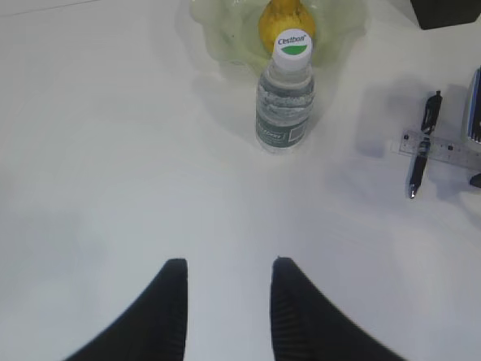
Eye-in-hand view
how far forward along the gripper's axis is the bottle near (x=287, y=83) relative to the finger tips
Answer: Roughly 10.5 inches.
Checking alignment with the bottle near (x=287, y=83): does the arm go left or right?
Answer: Right.
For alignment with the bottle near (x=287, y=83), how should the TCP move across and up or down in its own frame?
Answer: 2.2 inches to the right; 1.1 inches up.
